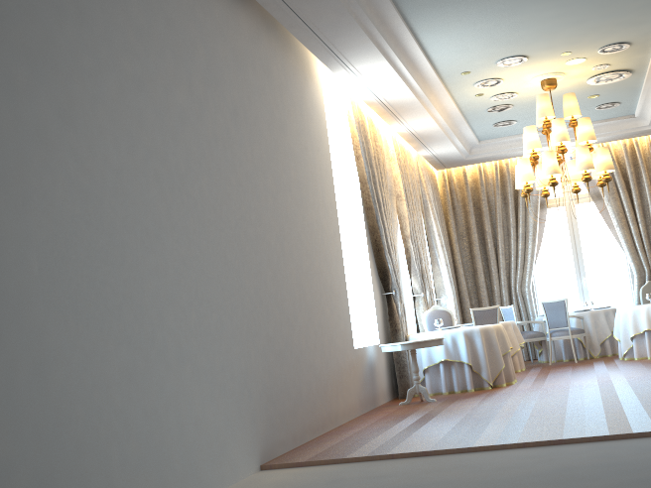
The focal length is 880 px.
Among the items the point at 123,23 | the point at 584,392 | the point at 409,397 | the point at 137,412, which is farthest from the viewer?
the point at 409,397

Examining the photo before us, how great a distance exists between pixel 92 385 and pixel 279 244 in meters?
3.63

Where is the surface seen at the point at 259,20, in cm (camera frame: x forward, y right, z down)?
(874, -66, -224)

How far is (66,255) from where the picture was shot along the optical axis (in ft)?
15.8

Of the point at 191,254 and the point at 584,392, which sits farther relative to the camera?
the point at 584,392

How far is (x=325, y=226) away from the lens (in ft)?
32.9

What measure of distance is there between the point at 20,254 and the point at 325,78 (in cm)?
711

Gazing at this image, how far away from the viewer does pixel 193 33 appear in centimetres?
702

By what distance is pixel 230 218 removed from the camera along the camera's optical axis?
7.23 meters

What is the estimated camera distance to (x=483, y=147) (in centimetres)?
1712

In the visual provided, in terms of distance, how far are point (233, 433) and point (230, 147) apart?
2.39m

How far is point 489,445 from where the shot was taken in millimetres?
6603

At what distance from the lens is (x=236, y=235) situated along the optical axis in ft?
24.0

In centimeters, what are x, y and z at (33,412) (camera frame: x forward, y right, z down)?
(436, -143, 82)

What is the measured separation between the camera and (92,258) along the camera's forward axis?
5.08 meters

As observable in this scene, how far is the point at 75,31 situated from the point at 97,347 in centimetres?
188

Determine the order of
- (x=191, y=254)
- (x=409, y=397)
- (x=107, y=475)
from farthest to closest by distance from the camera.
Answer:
1. (x=409, y=397)
2. (x=191, y=254)
3. (x=107, y=475)

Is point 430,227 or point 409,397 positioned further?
point 430,227

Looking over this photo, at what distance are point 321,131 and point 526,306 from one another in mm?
8432

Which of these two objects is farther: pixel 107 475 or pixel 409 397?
pixel 409 397

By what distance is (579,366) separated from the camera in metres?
13.9

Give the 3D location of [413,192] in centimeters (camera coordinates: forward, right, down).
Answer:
(1503, 151, -88)

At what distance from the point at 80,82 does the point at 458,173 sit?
1364cm
